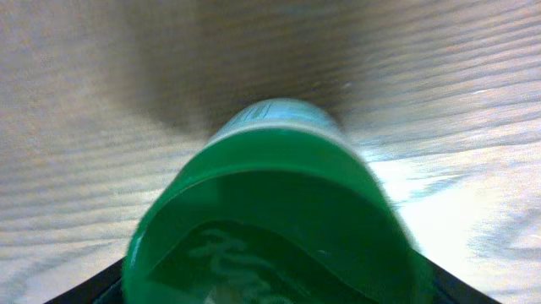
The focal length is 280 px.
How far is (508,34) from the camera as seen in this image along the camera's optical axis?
0.370ft

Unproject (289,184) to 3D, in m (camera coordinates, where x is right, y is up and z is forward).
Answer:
(0.004, -0.008, 0.068)

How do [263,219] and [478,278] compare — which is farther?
[478,278]

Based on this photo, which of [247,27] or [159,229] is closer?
[159,229]

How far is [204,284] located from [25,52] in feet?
0.453

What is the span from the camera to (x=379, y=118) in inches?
4.98

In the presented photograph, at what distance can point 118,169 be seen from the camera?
142 millimetres

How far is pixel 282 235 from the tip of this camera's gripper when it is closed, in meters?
0.029

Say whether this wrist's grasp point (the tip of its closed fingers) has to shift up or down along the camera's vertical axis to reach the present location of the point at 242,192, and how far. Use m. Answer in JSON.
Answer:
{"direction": "up", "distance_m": 0.024}

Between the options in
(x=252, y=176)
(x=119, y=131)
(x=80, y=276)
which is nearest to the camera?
(x=252, y=176)

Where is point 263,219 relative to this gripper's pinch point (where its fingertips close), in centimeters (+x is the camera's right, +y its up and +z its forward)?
(-0.1, 1.7, -2.7)

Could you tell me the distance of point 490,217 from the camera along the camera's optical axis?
0.139m

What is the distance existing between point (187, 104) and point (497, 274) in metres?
0.188

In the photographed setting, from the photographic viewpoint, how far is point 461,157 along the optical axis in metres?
0.130

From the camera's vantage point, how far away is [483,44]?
0.114m

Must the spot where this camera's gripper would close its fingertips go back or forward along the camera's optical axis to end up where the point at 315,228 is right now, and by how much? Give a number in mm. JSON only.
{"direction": "back", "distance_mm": 27}

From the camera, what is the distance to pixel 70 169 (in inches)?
5.67

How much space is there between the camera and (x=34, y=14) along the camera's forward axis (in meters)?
0.121

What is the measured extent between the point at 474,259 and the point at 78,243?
22.4 centimetres

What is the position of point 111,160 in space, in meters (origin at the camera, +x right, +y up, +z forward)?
(-0.083, -0.004, 0.141)

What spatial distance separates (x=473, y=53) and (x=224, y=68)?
108 mm

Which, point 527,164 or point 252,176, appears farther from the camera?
point 527,164

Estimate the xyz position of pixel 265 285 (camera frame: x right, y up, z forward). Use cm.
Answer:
(-0.2, -3.5, 7.1)

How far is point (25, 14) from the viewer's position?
12.1cm

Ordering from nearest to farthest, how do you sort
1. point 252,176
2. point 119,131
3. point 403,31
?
1. point 252,176
2. point 403,31
3. point 119,131

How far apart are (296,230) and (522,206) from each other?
137mm
